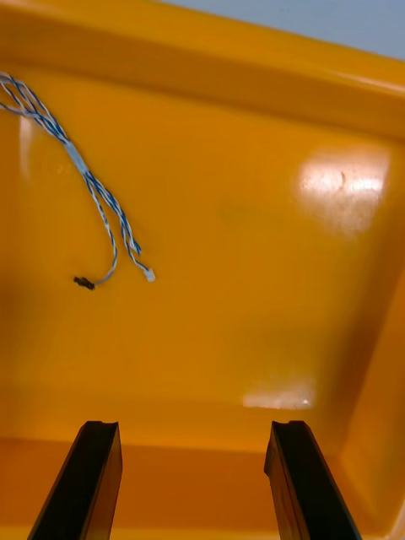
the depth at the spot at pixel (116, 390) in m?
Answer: 0.258 metres.
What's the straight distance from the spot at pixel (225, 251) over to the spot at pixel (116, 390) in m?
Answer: Somewhere around 0.136 metres.
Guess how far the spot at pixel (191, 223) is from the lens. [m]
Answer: Its depth is about 0.228 metres.
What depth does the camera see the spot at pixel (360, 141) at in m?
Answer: Close to 0.226 metres.
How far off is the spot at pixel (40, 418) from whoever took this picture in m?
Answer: Approximately 0.258 metres.
